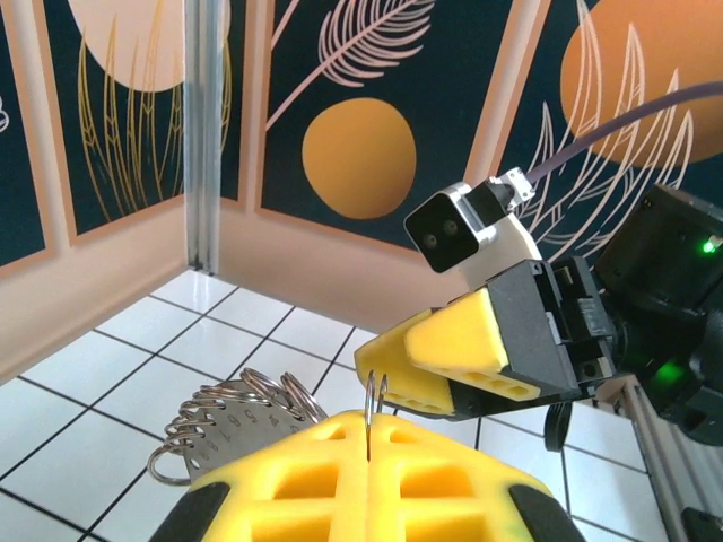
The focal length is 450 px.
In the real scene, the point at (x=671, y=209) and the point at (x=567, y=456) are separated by thirty-nine centimetres, point to point.
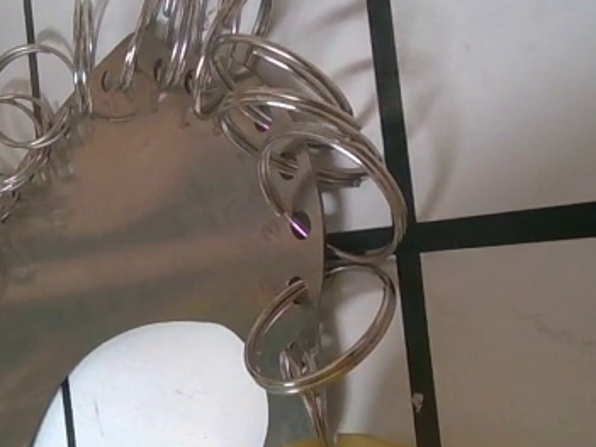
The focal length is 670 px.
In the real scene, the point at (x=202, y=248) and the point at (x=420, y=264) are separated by four centimetres, point to point.
